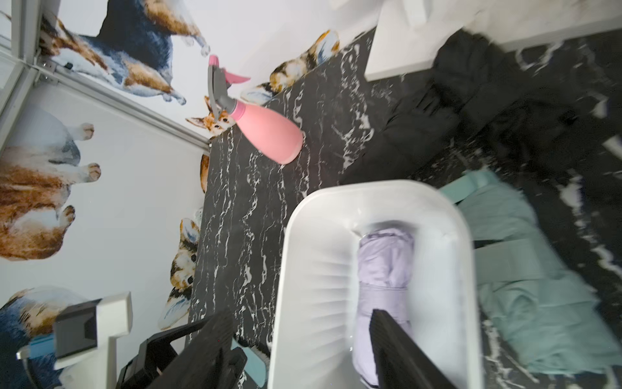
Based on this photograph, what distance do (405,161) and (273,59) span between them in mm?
405

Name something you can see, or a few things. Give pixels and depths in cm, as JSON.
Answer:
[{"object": "teal umbrella", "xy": [524, 285], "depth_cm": 17.5}]

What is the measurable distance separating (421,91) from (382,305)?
0.787 ft

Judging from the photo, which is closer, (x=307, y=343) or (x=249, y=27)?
(x=307, y=343)

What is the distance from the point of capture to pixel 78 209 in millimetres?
514

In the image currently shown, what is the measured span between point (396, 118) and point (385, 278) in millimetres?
186

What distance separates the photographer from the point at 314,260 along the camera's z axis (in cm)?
25.5

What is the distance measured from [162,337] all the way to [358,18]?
22.71 inches

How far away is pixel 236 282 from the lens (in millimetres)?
488

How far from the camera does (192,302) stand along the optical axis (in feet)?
1.902

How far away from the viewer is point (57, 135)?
50.9cm

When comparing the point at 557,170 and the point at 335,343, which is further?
the point at 335,343

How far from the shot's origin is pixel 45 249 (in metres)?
0.466

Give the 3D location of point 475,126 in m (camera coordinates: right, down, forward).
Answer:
(0.191, -0.073, 0.239)

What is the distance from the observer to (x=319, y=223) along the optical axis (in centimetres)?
25.4

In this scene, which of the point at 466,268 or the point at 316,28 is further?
the point at 316,28

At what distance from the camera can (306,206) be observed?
238 millimetres

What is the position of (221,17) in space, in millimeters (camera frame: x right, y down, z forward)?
(-160, -331, 431)
